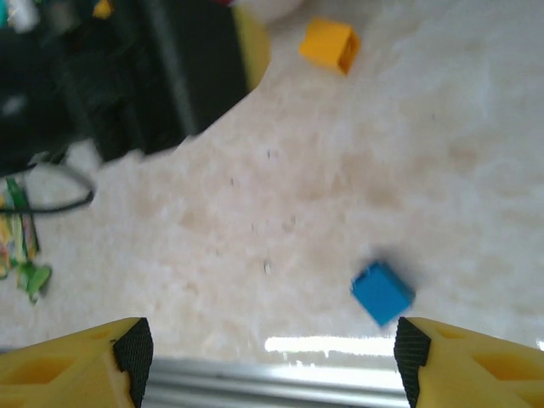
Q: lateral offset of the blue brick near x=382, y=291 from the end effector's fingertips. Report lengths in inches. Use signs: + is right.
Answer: +3.4
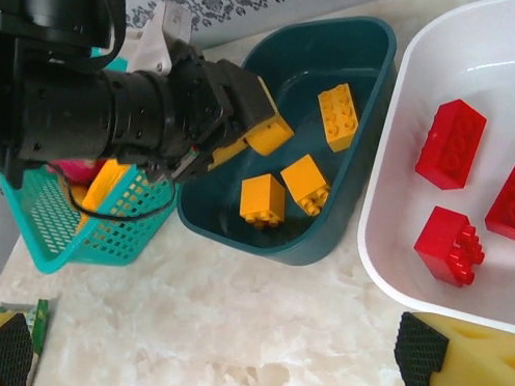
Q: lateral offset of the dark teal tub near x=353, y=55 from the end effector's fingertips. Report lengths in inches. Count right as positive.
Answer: +5.7
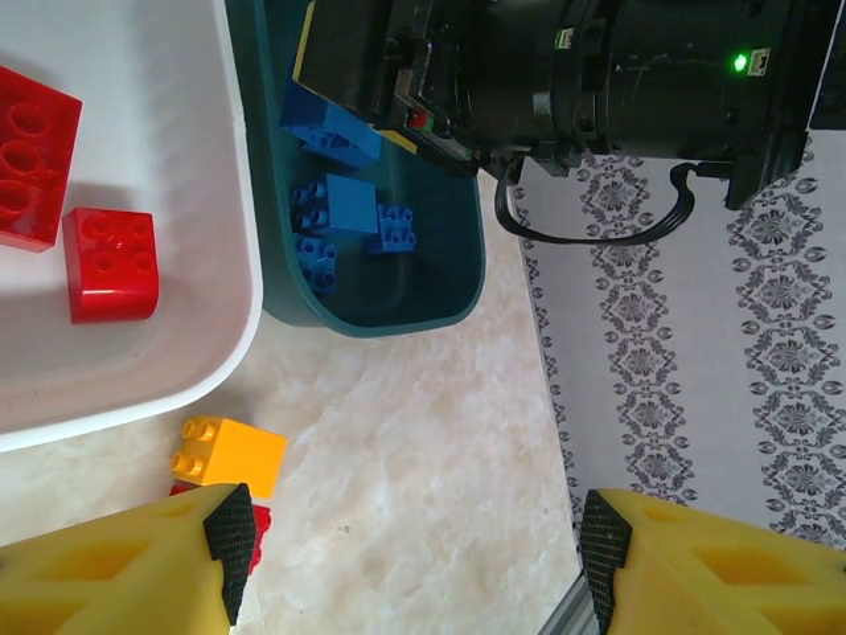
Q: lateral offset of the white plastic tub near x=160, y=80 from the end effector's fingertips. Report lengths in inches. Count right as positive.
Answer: -4.9
